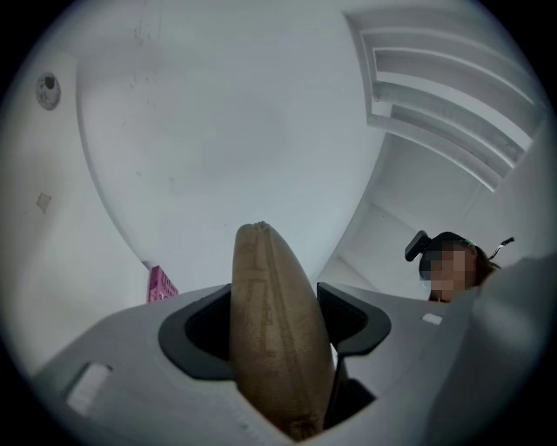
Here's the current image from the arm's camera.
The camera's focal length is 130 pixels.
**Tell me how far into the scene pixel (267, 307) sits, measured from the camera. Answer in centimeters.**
6.1 cm

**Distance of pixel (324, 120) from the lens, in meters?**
0.483 m

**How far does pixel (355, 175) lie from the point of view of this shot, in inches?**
38.1 in

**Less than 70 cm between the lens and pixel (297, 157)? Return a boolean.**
true

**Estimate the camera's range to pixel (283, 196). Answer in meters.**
0.607 m

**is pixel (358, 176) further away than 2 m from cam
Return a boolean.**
false

